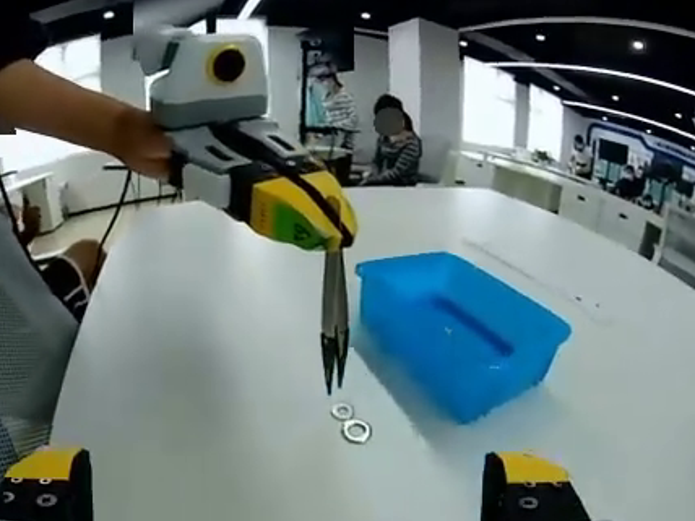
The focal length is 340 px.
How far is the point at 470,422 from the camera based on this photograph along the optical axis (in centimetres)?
20.7

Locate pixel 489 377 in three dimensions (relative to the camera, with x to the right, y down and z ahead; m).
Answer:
(0.087, 0.066, 0.183)

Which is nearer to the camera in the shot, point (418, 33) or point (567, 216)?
point (567, 216)

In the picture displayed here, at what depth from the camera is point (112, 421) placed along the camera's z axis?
6.75 inches

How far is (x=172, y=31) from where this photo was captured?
168 millimetres

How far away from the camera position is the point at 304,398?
0.725ft

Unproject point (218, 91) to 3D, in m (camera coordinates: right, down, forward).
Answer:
(-0.077, -0.111, 0.189)

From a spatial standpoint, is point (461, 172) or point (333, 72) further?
point (461, 172)

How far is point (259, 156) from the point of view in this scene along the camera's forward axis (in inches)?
8.13

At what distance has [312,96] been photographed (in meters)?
1.924

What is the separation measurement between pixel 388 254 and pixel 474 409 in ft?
1.026

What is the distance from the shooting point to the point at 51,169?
3.130 m

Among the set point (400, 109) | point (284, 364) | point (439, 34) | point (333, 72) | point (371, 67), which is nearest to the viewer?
point (284, 364)

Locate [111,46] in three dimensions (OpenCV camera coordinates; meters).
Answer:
(-2.851, -2.976, 3.039)

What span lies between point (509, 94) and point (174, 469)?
6600 millimetres

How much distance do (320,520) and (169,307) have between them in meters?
0.263

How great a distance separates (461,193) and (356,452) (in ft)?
3.197

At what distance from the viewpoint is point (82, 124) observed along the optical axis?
0.662 ft

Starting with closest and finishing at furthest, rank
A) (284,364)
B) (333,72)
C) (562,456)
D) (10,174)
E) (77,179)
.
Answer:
(562,456), (284,364), (333,72), (10,174), (77,179)

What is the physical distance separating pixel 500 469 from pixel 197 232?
1.837 feet

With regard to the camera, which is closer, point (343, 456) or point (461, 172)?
point (343, 456)

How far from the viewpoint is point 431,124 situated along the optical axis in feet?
13.603

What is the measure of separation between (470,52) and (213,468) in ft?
19.625
